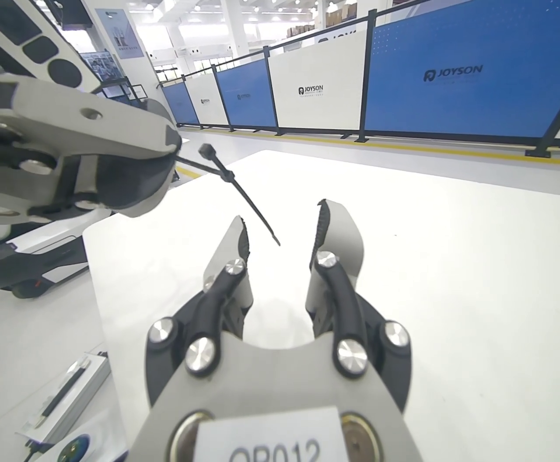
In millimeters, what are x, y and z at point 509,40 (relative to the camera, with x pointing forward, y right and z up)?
(1306, 1513, 1216)

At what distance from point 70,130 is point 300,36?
2929 mm

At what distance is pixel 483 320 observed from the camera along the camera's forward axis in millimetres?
195

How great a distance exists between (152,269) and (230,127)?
144.59 inches

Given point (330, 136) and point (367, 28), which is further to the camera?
point (330, 136)

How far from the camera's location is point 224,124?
3618mm

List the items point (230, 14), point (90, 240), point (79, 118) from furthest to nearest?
point (230, 14), point (90, 240), point (79, 118)

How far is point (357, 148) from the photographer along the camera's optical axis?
2087mm

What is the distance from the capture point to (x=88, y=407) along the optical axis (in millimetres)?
727

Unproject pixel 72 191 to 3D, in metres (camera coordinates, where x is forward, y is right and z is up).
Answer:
(0.101, -0.110, 0.015)

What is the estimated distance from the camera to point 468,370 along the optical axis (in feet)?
0.548

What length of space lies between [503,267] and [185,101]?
195.27 inches

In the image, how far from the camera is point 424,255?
0.263 metres

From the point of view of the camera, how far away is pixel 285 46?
233.7 cm

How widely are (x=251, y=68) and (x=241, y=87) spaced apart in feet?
1.092

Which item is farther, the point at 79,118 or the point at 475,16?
the point at 475,16

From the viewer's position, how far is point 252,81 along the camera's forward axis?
2.766m
